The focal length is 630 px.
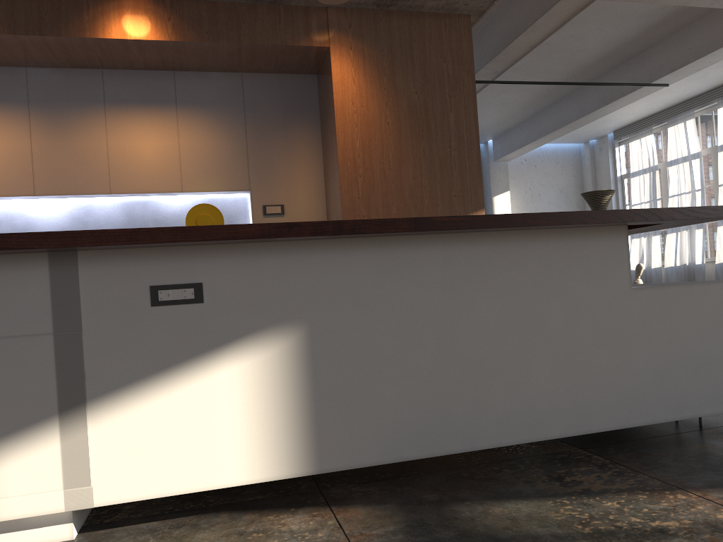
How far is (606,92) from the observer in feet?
33.4

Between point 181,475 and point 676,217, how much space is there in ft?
6.65

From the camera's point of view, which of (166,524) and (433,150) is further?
(433,150)

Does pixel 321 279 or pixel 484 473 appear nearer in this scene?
pixel 321 279

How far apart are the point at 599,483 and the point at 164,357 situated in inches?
60.1

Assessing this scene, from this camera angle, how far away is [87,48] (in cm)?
409

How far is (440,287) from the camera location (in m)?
2.28

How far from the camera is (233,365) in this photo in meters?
2.07

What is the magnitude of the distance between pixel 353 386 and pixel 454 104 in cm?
299

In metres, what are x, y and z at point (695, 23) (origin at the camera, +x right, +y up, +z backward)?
(4.06, 3.46, -8.28)

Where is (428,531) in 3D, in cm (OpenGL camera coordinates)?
(12, -73, -184)

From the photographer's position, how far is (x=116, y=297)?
6.51 ft

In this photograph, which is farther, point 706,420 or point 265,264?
point 706,420

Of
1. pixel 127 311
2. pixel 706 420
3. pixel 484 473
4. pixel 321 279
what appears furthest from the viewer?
pixel 706 420

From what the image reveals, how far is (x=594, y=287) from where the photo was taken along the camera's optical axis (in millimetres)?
2450

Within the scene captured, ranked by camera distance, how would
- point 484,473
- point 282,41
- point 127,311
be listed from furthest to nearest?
point 282,41 > point 484,473 > point 127,311

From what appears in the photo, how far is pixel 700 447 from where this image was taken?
8.22 feet

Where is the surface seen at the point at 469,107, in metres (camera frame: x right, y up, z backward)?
(0.60, 1.31, -4.61)

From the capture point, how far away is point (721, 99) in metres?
11.4

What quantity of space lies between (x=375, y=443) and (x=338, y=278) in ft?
1.95

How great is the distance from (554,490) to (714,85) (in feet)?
37.3

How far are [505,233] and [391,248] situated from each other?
1.49 ft

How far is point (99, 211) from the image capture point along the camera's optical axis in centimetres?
465
